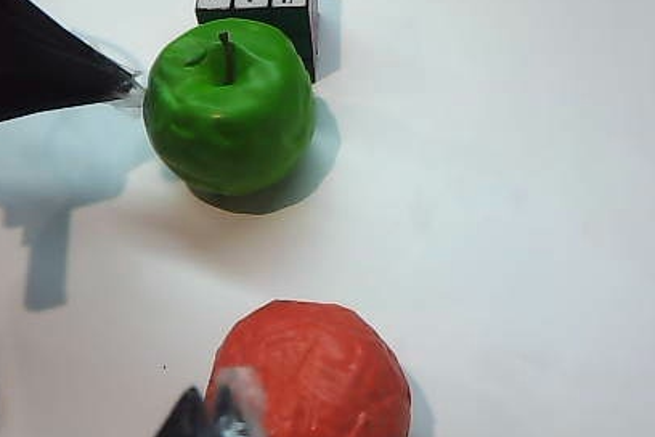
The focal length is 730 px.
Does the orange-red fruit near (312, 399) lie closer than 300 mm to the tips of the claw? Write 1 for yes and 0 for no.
1
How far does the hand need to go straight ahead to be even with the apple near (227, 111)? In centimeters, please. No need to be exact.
20
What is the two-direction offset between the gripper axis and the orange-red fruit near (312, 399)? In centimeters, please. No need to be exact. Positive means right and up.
2, -11
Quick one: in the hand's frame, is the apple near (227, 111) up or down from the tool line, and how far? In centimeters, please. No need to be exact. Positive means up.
-8
